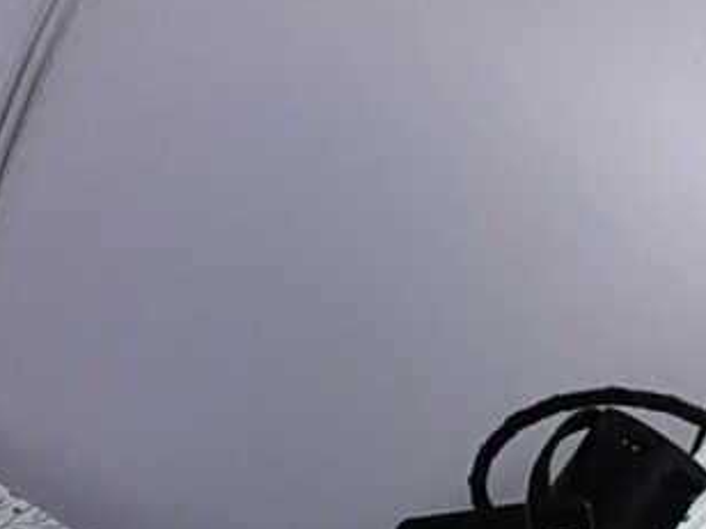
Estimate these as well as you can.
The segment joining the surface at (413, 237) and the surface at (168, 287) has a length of 0.263 meters.
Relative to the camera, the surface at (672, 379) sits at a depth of 0.698 meters.
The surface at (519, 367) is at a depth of 0.731 meters.
